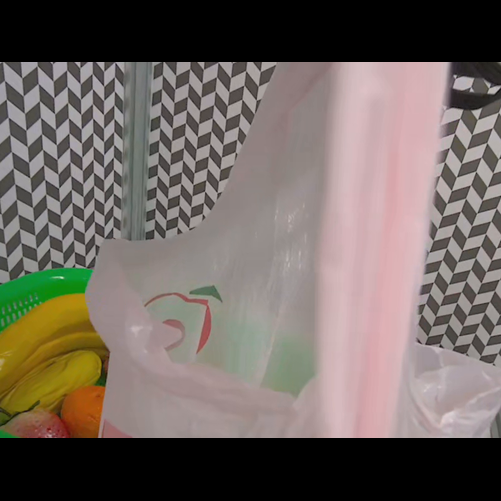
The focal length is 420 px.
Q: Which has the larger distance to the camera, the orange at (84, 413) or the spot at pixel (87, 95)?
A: the spot at pixel (87, 95)
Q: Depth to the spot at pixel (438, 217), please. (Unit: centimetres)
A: 65.4 cm
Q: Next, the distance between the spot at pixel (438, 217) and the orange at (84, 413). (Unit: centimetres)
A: 55.9 cm
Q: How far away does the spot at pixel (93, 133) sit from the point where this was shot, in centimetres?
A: 73.8 cm
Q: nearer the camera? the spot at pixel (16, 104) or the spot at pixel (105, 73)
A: the spot at pixel (16, 104)
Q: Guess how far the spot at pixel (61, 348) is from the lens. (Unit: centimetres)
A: 46.5 cm
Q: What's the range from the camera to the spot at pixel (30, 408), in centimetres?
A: 39.6 cm
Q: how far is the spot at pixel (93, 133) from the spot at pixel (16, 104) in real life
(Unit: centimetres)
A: 13.2 cm
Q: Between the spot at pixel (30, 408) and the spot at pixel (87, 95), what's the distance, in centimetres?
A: 47.2 cm
